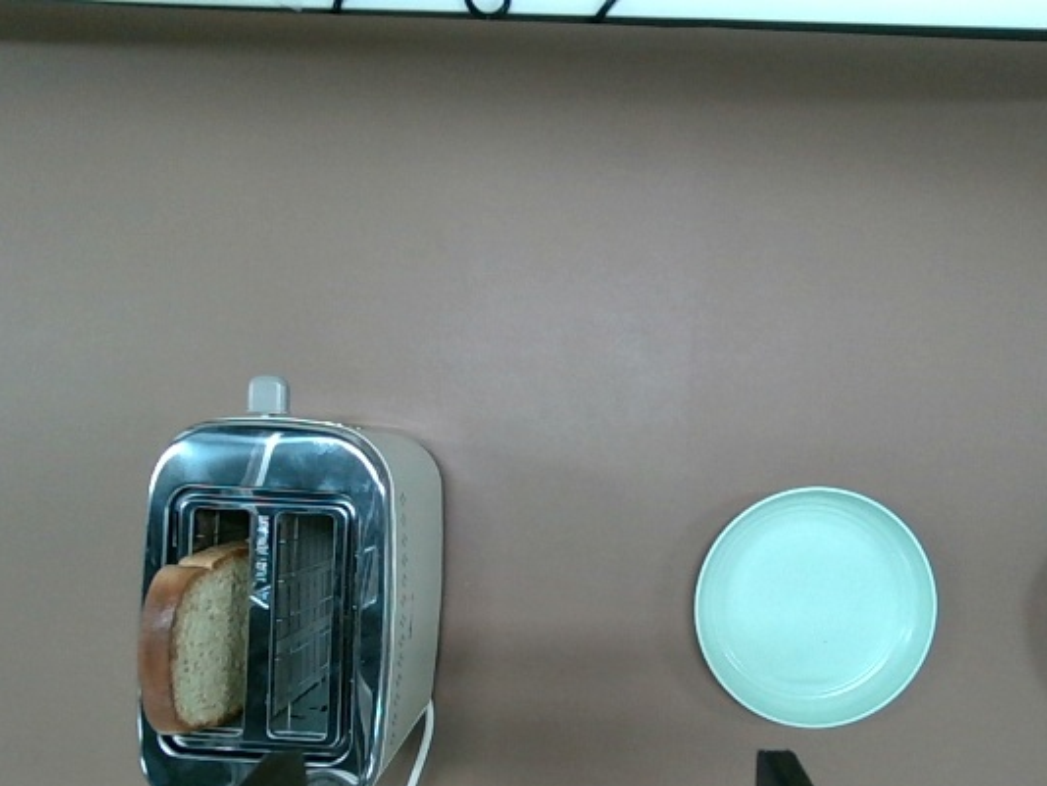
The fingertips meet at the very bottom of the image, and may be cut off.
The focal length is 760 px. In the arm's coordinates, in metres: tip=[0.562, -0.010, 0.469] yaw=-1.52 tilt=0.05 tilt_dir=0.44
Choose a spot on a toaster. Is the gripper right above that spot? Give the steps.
Toaster: pixel (330, 500)
Going straight down, the gripper lands at: (581, 527)
Offset right in the image ≈ -0.147 m
Offset up in the image ≈ 0.038 m
Image right, in the arm's axes = (cos(yaw), sin(yaw)) = (cos(-1.52), sin(-1.52)) = (0.051, -0.999)
Image up, in the arm's axes = (-sin(yaw), cos(yaw)) = (0.999, 0.051)
Move = offset right * image right + offset up * image up = -0.147 * (0.051, -0.999) + 0.038 * (0.999, 0.051) = (0.030, 0.149) m
Target = tip + move = (0.562, -0.010) + (0.030, 0.149) = (0.592, 0.139) m
Length of the move = sqrt(0.030^2 + 0.149^2) = 0.152 m
Lined up (within 0.02 m)? 0.152 >= 0.02, so no
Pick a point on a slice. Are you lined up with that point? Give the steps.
Slice: pixel (195, 616)
Going straight down, the gripper lands at: (581, 527)
Offset right in the image ≈ -0.218 m
Offset up in the image ≈ -0.026 m
Image right, in the arm's axes = (cos(yaw), sin(yaw)) = (cos(-1.52), sin(-1.52)) = (0.051, -0.999)
Image up, in the arm's axes = (-sin(yaw), cos(yaw)) = (0.999, 0.051)
Move = offset right * image right + offset up * image up = -0.218 * (0.051, -0.999) + (-0.026) * (0.999, 0.051) = (-0.037, 0.216) m
Target = tip + move = (0.562, -0.010) + (-0.037, 0.216) = (0.525, 0.206) m
Length of the move = sqrt((-0.037)^2 + 0.216^2) = 0.219 m
Lined up (within 0.02 m)? 0.219 >= 0.02, so no
